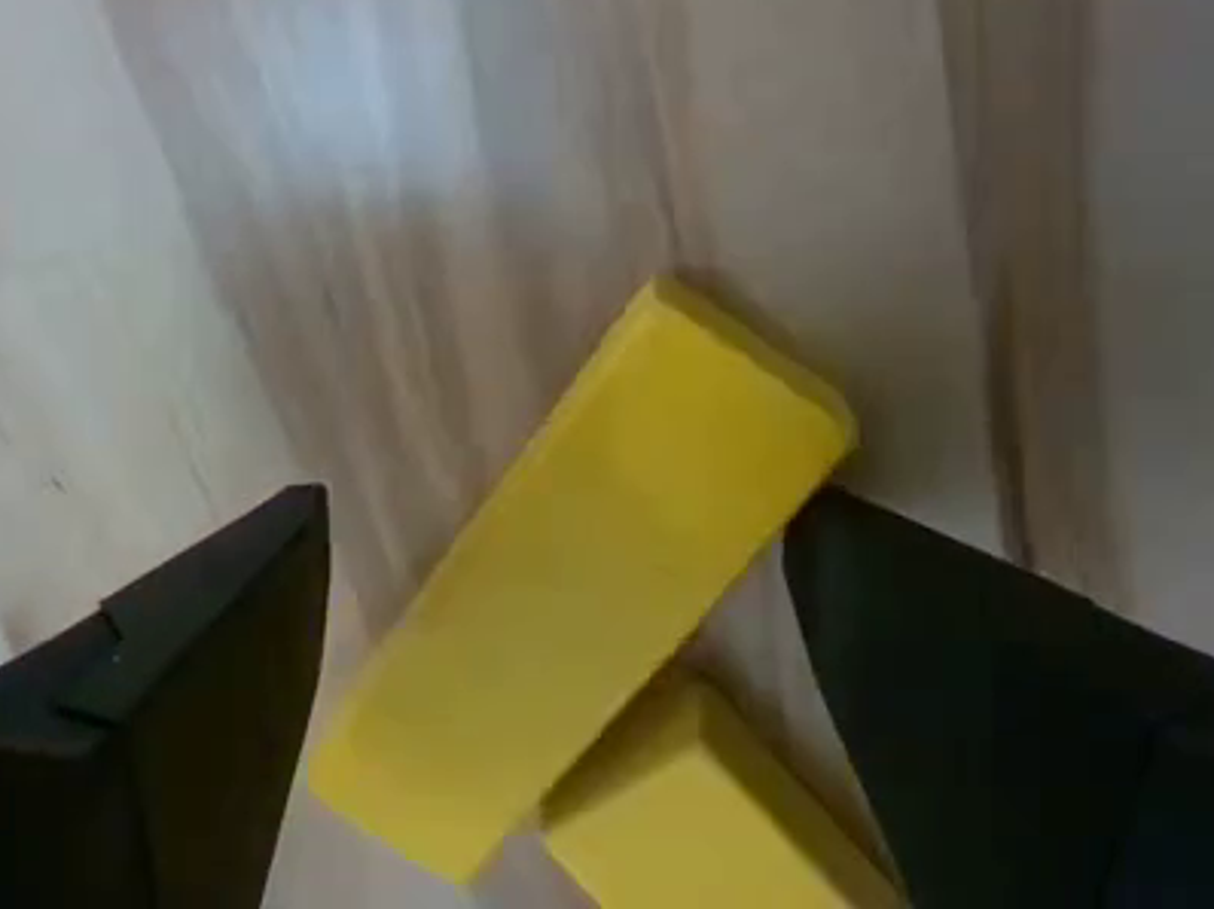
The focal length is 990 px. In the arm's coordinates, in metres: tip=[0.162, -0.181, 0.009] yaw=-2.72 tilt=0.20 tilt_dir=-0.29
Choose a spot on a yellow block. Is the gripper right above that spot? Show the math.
Yellow block: pixel (593, 559)
Spot straight below the gripper: (554, 541)
Error right in the image ~ 0.004 m
Error up in the image ~ -0.001 m
Image right, in the arm's axes = (cos(yaw), sin(yaw)) = (cos(-2.72), sin(-2.72)) = (-0.912, -0.409)
Image up, in the arm's axes = (-sin(yaw), cos(yaw)) = (0.409, -0.912)
Move = error right * image right + error up * image up = 0.004 * (-0.912, -0.409) + (-0.001) * (0.409, -0.912) = (-0.004, -0.001) m
Target = tip + move = (0.162, -0.181) + (-0.004, -0.001) = (0.158, -0.182) m
Length of the move = sqrt((-0.004)**2 + (-0.001)**2) = 0.004 m
Lined up (within 0.02 m)? 0.004 < 0.02, so yes
